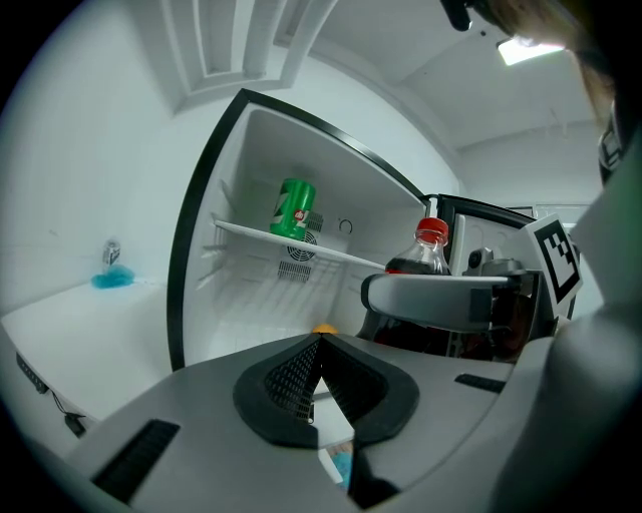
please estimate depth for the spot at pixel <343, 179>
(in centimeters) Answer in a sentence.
Seen from the camera, the spot at pixel <343, 179> lies at a depth of 28.0 cm.
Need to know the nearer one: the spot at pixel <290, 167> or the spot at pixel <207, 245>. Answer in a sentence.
Comparing the spot at pixel <290, 167> and the spot at pixel <207, 245>, the smaller distance from the camera belongs to the spot at pixel <207, 245>.
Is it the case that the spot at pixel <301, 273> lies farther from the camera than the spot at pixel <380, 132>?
no
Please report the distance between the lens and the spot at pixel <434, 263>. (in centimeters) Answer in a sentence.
In this image, the depth of the spot at pixel <434, 263> is roughly 10.5 cm.
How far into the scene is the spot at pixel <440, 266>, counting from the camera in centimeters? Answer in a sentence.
The spot at pixel <440, 266> has a depth from the camera of 10.4 cm.
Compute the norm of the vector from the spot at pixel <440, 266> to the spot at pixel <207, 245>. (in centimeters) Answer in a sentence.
The distance from the spot at pixel <440, 266> to the spot at pixel <207, 245> is 24.3 cm.
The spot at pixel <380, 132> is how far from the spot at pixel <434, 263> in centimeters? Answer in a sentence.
In the real scene, the spot at pixel <434, 263> and the spot at pixel <380, 132> are separated by 122.4 cm, point to point.
